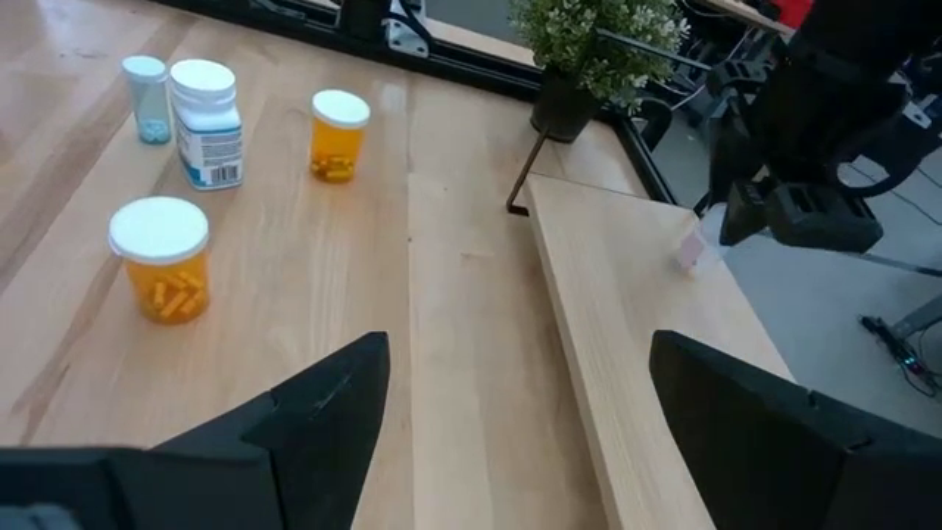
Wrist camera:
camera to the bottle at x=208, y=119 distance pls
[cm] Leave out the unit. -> 32.6
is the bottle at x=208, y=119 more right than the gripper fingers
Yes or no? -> No.
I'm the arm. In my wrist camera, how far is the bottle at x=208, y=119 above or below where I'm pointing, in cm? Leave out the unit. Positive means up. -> 3.6
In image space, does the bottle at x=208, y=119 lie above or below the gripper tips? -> Above.
